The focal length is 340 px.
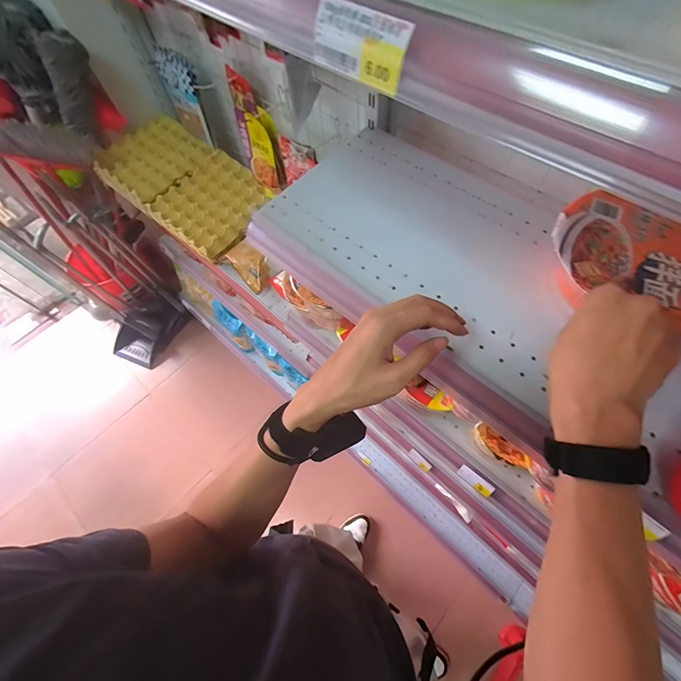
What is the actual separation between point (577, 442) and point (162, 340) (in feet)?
5.41

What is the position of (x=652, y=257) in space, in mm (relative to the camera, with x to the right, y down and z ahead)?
(323, -85, 348)

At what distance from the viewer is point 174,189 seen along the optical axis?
0.96 m

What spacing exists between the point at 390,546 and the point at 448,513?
283 millimetres

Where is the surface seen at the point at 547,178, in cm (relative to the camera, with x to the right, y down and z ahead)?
(28.6, -22.4, 46.7)

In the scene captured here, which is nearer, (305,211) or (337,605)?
(337,605)

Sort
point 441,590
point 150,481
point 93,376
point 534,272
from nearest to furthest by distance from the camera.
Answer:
point 534,272, point 441,590, point 150,481, point 93,376

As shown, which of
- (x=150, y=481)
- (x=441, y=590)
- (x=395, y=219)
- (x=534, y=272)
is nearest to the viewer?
(x=534, y=272)

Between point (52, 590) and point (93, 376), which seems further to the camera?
point (93, 376)

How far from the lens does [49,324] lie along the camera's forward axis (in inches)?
61.67

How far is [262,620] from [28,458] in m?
1.62

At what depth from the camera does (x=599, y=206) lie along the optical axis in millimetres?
378

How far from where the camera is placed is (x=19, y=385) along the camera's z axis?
1.51 meters

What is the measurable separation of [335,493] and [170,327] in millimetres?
1046

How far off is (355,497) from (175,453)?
788mm

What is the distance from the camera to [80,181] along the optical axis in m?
1.02

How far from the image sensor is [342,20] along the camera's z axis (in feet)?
0.57

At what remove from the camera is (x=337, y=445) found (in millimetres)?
375

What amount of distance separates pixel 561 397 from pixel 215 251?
0.85 m

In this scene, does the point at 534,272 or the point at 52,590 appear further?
the point at 534,272

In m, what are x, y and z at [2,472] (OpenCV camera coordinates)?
(-1.326, 0.517, 1.322)

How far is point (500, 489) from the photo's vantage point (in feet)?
1.84

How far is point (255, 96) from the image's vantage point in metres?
0.81
